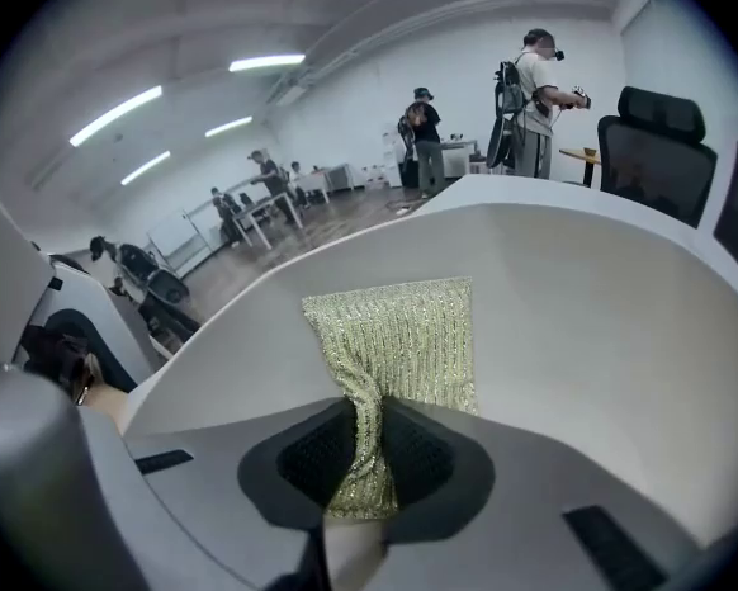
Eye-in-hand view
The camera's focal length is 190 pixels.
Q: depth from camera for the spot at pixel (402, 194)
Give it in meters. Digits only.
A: 3.247
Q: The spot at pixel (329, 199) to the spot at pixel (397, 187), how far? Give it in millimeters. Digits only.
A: 1775
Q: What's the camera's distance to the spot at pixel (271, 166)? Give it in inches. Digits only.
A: 125.9
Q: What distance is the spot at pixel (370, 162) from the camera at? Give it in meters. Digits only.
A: 3.814
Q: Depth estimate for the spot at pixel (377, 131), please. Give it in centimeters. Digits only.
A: 323.9
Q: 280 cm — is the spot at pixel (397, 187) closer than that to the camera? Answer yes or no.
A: No.
